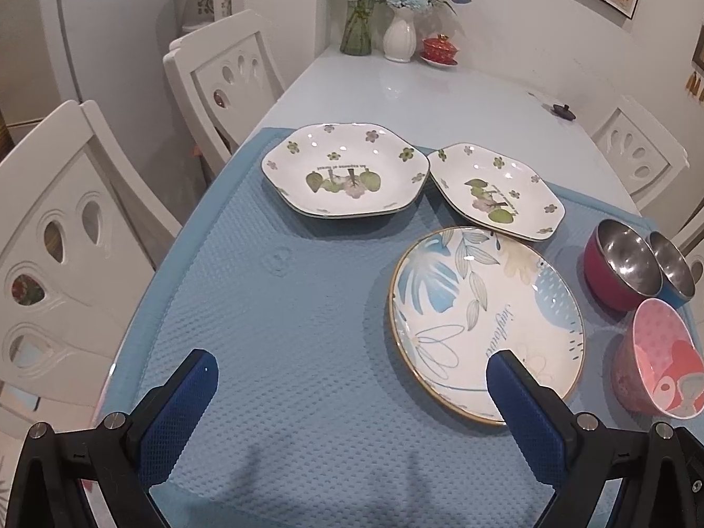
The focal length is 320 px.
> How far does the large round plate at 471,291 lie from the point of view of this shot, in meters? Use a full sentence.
The estimated depth of the large round plate at 471,291 from the camera is 0.295 m.
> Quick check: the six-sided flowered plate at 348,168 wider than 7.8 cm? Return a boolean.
true
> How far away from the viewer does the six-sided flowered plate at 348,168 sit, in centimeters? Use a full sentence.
The six-sided flowered plate at 348,168 lies at roughly 39.5 cm from the camera.
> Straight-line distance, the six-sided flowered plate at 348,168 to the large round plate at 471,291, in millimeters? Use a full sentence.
The distance of the six-sided flowered plate at 348,168 from the large round plate at 471,291 is about 212 mm.
